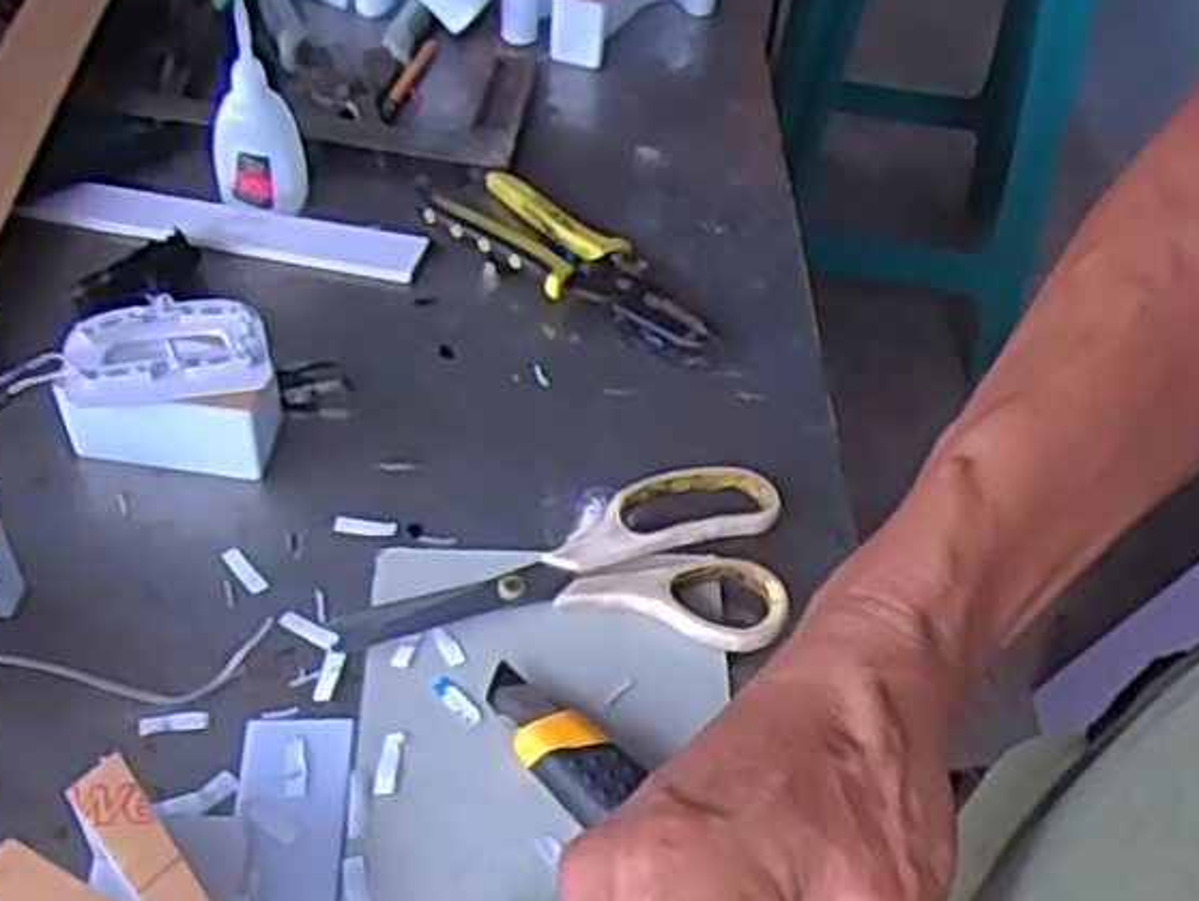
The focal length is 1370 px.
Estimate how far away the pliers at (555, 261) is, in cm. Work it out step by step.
Edges: (426, 194), (704, 356)
Actual size across the line of sight ≈ 15.9 cm
Apparent size = sqrt((704 - 426)^2 + (356 - 194)^2) = 322 px
Depth = focal length * actual size / apparent size = 1370 * 15.9 / 322 = 67.6 cm
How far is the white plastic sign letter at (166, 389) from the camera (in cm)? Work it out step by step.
Edges: (52, 387), (278, 387)
Actual size across the line of sight ≈ 9.7 cm
Apparent size = 278 - 52 = 226 px
Depth = focal length * actual size / apparent size = 1370 * 9.7 / 226 = 58.8 cm
